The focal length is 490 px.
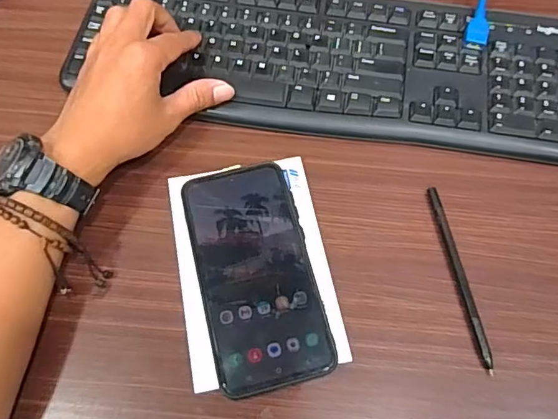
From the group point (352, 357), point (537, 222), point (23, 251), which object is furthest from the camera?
point (537, 222)

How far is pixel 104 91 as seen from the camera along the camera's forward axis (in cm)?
34.6

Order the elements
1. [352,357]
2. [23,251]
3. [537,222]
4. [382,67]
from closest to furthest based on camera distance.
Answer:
[23,251] → [352,357] → [537,222] → [382,67]

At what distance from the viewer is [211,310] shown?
337mm

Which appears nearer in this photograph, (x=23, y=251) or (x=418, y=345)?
(x=23, y=251)

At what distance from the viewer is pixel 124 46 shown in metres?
0.35

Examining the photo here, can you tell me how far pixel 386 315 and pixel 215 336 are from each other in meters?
0.12

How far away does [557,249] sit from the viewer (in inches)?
14.69

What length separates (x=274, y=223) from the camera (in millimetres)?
365

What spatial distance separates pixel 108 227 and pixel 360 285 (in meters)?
0.20

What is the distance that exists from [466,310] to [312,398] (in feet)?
0.41

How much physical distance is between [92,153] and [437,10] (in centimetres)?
32.6

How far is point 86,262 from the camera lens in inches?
14.37

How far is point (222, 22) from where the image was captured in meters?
0.44

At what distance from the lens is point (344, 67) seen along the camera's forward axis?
422 mm

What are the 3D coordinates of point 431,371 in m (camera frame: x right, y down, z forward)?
(0.103, 0.110, 0.336)

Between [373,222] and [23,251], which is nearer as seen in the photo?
[23,251]

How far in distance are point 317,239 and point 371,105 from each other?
122mm

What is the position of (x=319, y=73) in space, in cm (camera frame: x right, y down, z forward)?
(3.4, -11.5, 41.8)

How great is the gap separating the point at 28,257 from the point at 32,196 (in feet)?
0.13

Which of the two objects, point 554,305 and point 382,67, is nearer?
point 554,305

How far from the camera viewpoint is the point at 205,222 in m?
0.36

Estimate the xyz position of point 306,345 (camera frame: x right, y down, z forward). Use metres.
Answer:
(0.018, 0.091, 0.329)
